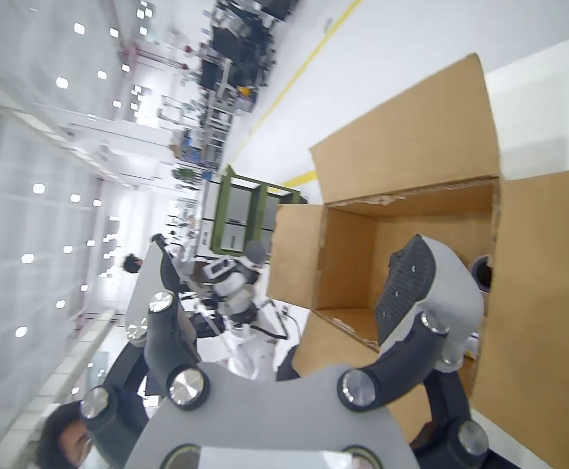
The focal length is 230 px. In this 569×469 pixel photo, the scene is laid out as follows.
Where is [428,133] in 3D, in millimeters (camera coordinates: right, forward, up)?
(167, 255, 118)

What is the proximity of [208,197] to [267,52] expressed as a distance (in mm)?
3567

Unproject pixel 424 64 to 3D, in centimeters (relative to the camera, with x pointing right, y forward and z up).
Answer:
(74.9, 114.6, 91.5)

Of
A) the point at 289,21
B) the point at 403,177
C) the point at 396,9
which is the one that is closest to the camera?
the point at 403,177

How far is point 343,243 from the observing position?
20.08 inches

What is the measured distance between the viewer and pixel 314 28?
248.5 centimetres

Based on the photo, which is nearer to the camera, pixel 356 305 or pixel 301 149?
pixel 356 305

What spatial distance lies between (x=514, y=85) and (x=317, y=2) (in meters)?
3.322

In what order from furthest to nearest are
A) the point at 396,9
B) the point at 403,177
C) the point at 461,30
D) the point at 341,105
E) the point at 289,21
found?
1. the point at 289,21
2. the point at 341,105
3. the point at 396,9
4. the point at 461,30
5. the point at 403,177

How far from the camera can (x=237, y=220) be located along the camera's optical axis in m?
2.134

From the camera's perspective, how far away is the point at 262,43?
389.5cm

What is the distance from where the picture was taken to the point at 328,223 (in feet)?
1.595

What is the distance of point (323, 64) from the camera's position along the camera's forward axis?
7.190 ft

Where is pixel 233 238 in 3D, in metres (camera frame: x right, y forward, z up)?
(-0.511, 2.160, -0.042)

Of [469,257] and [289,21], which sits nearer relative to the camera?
[469,257]

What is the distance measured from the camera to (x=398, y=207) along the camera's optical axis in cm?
40.3

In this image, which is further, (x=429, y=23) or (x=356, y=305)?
(x=429, y=23)

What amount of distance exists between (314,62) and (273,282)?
2.731 meters

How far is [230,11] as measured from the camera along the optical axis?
3620mm

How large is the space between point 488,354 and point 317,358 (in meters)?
0.290

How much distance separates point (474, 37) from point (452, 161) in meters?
1.235

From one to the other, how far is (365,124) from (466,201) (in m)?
0.183

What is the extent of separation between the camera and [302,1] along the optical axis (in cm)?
294.9
